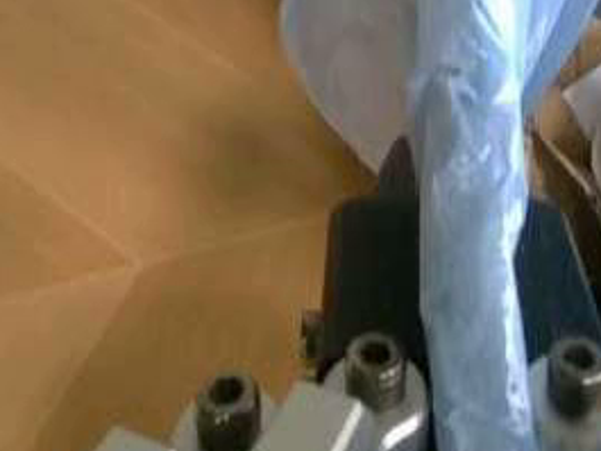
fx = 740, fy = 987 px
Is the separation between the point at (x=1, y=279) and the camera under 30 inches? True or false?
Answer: True.
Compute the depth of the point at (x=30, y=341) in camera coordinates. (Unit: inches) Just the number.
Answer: 19.4
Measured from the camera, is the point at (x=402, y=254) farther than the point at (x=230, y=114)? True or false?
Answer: False.
